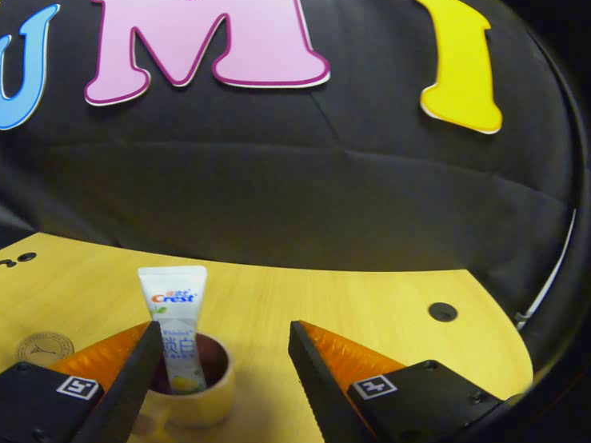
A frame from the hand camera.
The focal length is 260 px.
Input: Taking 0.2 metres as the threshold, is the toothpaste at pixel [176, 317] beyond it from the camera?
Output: no
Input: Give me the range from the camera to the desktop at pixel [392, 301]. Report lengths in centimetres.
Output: 35.4 centimetres
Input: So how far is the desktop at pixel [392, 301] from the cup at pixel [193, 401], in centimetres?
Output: 31.5 centimetres
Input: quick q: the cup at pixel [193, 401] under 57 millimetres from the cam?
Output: no
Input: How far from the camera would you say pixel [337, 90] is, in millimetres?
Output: 297 millimetres
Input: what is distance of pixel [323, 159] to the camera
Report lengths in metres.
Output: 0.347 metres
